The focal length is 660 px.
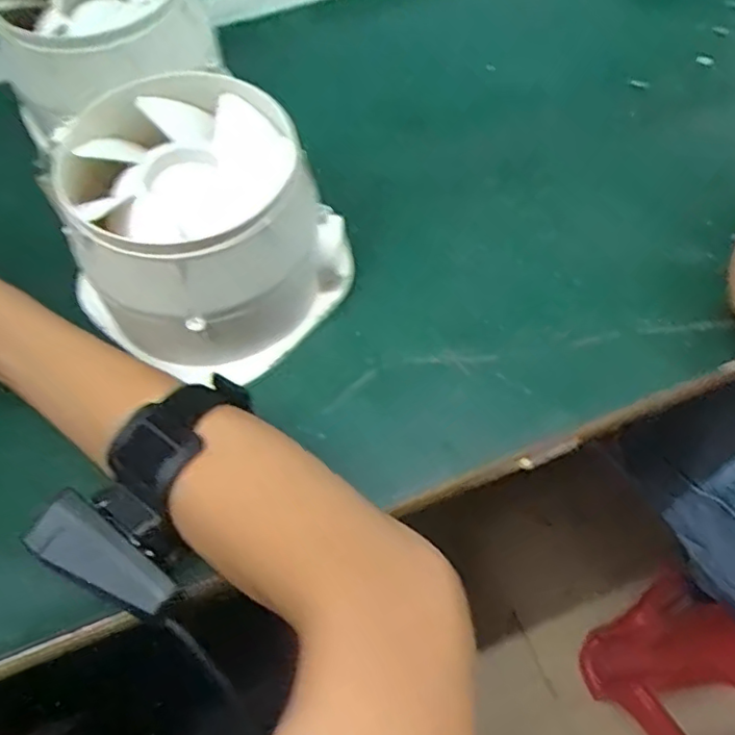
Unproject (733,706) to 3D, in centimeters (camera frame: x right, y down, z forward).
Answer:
(52.8, 48.9, 95.5)

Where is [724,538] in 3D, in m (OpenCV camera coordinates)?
(0.307, 0.148, 0.570)

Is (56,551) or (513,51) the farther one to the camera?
(513,51)

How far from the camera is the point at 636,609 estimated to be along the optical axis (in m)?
0.878

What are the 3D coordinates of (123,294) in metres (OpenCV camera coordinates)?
(-0.119, -0.036, 0.322)

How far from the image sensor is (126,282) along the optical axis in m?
0.314

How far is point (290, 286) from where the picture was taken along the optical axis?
33.3cm

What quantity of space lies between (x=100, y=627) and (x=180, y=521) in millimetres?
78

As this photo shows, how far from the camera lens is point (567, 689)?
965mm

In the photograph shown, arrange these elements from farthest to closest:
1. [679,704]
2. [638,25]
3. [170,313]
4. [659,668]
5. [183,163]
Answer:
[679,704] > [659,668] > [638,25] > [183,163] > [170,313]

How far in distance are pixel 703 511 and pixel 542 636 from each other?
49.1 cm

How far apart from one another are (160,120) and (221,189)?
0.050 metres

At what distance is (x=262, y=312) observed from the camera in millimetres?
338

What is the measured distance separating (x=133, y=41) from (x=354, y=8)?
0.561 ft

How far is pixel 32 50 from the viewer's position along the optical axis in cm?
38.0

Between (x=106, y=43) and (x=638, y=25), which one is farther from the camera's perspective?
(x=638, y=25)

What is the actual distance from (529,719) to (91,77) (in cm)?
97.2

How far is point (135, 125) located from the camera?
0.360 metres

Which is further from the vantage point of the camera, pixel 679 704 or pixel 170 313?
pixel 679 704

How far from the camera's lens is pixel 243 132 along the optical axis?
36.4 cm

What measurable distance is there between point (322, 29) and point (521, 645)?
0.882 m

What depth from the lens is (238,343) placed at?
0.356m

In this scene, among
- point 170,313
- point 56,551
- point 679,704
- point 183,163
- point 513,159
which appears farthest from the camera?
point 679,704
